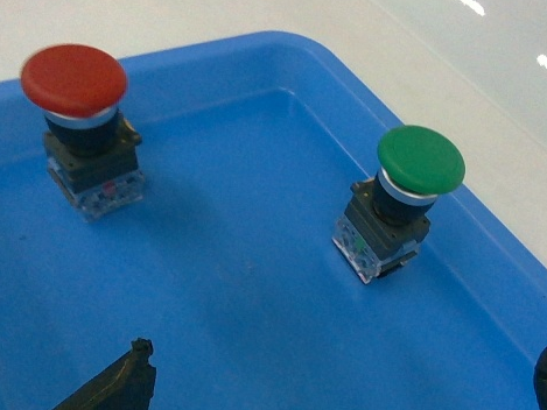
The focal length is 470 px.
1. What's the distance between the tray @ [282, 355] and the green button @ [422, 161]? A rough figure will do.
It comes to 11 cm.
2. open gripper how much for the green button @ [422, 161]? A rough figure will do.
Around 4 cm across.
